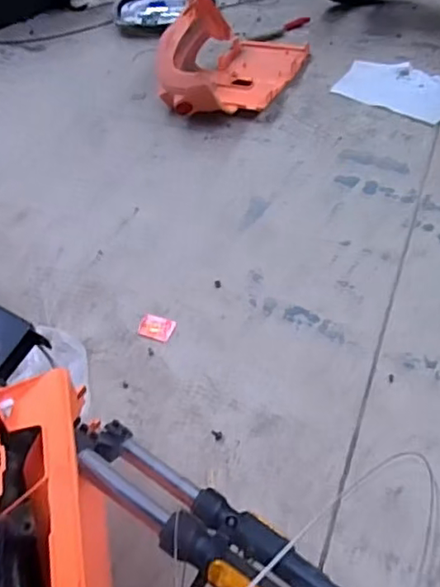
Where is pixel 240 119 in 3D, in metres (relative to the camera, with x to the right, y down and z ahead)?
(0.058, -0.491, 1.612)

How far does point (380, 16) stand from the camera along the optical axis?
203.5cm

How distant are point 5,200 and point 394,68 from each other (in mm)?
1188

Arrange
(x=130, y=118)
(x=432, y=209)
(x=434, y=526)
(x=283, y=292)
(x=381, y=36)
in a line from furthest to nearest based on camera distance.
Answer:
1. (x=381, y=36)
2. (x=130, y=118)
3. (x=432, y=209)
4. (x=283, y=292)
5. (x=434, y=526)

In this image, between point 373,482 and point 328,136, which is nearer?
point 373,482

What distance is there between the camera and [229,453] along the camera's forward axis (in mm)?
962

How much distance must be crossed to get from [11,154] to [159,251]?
24.38 inches

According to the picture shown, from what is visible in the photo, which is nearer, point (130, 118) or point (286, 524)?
point (286, 524)

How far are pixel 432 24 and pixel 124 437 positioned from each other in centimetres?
184.2

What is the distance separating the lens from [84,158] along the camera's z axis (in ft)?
5.151

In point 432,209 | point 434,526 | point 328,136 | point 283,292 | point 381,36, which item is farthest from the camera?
point 381,36

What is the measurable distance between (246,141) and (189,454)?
90.3 centimetres

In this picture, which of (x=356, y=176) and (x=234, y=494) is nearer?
(x=234, y=494)

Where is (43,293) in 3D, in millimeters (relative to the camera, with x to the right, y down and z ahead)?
(-373, -1, 1234)

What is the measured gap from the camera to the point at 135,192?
1449mm

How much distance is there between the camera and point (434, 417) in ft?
3.168

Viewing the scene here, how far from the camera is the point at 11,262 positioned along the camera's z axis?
1312mm

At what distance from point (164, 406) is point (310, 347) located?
287 millimetres

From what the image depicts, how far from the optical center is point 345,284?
117.9cm

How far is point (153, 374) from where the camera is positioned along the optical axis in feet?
3.543

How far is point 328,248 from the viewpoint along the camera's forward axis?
1.254 m

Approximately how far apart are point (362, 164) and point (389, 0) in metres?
1.032

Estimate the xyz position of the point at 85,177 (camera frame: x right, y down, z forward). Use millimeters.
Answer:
(-355, -305, 1521)
